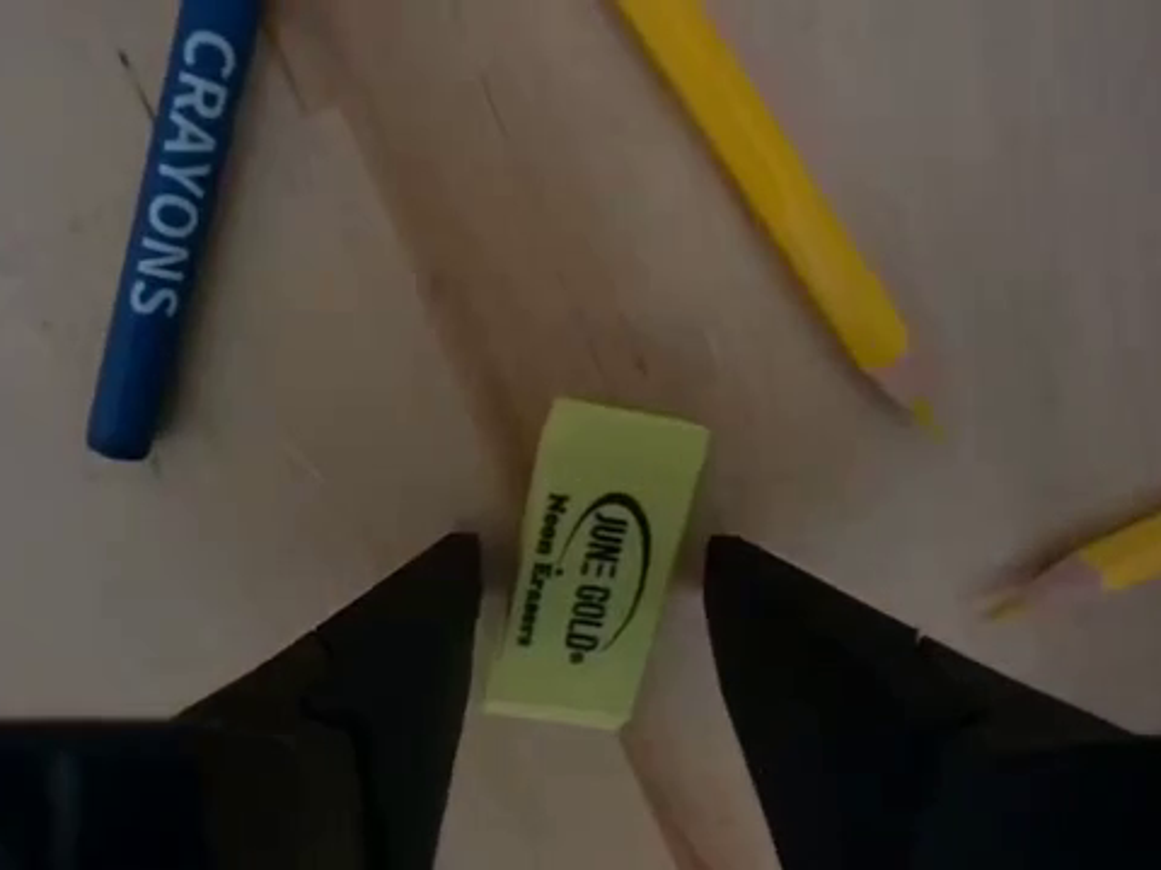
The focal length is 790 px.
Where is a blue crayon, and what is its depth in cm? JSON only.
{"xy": [214, 37], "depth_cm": 7.9}
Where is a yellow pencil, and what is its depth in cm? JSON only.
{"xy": [891, 351], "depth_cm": 9.6}
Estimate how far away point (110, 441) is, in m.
0.090
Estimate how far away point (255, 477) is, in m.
0.099
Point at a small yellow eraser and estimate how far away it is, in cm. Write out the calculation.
Location: (620, 457)
Opposite edges: (521, 552), (665, 583)
Size in pixels = √((665 − 521)² + (583 − 552)²) = 147 px
Actual size ≈ 1.9 cm
Distance from the camera = focal length × actual size ÷ size in pixels = 790 × 1.9 ÷ 147 = 10.2 cm
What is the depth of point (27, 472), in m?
0.098
